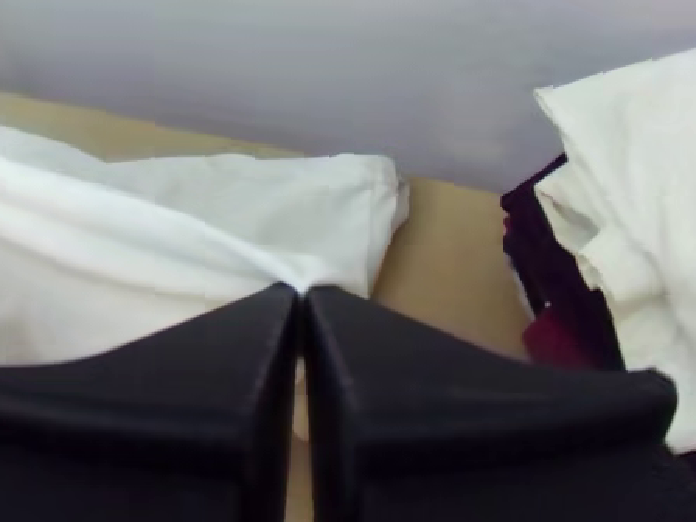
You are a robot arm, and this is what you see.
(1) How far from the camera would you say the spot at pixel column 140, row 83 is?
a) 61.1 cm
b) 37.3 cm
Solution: a
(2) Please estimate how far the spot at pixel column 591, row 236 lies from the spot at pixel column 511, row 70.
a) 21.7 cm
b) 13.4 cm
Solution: a
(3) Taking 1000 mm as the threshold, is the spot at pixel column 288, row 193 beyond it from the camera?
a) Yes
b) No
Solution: b
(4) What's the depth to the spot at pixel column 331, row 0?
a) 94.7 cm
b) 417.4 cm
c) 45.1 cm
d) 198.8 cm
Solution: c
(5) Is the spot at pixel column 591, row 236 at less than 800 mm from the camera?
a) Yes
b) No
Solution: a
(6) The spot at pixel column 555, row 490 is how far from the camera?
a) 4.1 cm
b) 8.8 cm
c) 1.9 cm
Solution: a
